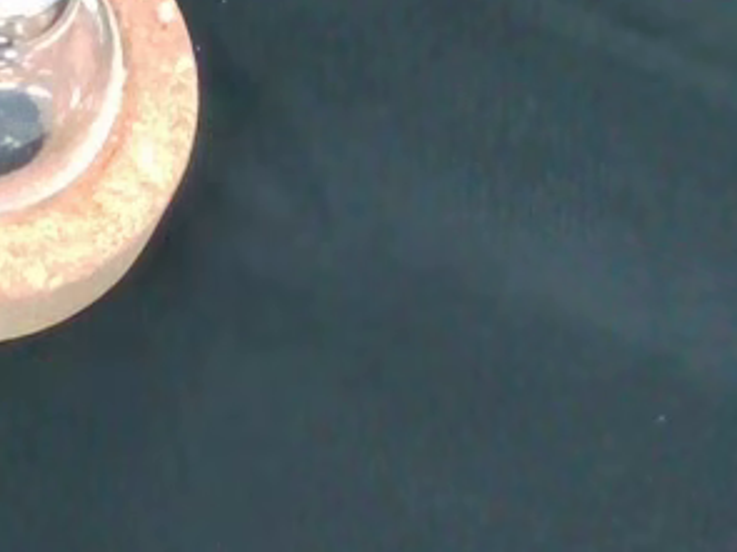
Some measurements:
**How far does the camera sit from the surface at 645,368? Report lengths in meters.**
It's about 0.307m away.

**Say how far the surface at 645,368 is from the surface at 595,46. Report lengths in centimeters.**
Around 6.9cm.

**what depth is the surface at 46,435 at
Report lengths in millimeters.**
It's about 266mm away.

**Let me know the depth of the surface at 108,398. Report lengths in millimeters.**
The depth is 271mm.

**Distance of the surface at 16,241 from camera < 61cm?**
yes

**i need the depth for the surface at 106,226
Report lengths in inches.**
About 9.9in from the camera.

